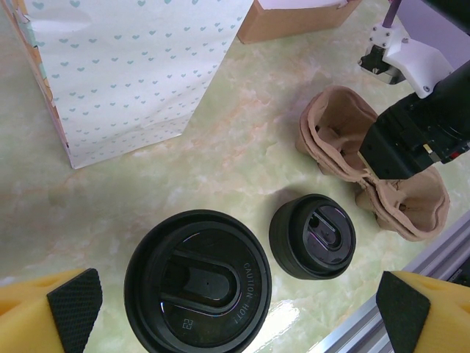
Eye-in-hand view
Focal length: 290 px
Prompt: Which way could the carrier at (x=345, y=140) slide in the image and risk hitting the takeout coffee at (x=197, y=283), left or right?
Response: left

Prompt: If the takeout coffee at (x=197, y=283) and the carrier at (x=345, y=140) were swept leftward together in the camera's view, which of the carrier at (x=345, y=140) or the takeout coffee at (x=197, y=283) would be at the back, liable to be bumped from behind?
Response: the carrier

